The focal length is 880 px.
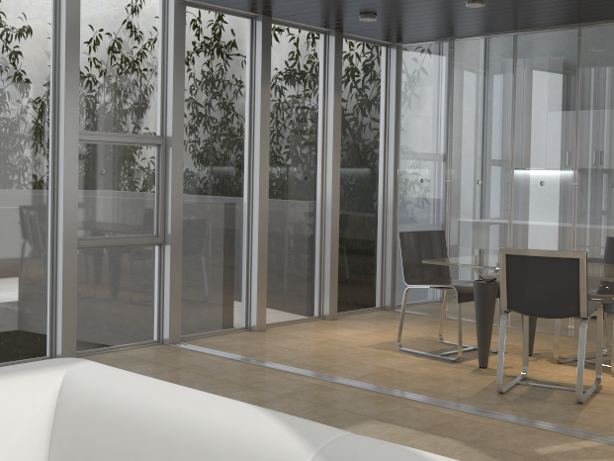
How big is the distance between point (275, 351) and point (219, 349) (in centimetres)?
43

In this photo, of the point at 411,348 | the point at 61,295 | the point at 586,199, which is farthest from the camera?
the point at 586,199

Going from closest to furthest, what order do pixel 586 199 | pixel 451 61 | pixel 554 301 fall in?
pixel 554 301 < pixel 586 199 < pixel 451 61

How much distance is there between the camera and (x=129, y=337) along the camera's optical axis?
681 centimetres

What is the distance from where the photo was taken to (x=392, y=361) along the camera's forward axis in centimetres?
640

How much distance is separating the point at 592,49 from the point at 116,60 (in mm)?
3903

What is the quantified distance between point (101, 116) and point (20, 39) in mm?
791

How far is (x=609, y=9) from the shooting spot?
6.66m

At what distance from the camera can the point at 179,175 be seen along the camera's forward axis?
6916 mm

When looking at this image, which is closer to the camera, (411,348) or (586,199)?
(411,348)

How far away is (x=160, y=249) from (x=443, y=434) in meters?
3.17

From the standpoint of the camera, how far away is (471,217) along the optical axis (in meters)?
8.19

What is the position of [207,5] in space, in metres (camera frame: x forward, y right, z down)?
(7.11, -0.80, -1.82)

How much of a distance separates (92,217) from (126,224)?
0.96 ft

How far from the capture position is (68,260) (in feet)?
20.6

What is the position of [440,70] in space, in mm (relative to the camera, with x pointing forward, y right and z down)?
(8371, 1290, -1544)

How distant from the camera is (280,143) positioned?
7.83 m

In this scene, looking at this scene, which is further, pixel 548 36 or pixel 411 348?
pixel 548 36

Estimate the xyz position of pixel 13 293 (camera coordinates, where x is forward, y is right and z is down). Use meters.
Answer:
(6.13, -1.99, 0.42)

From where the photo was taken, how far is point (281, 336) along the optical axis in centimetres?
736

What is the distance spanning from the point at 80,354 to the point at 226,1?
290 cm

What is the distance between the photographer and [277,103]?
25.5 feet

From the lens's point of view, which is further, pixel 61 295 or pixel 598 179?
pixel 598 179
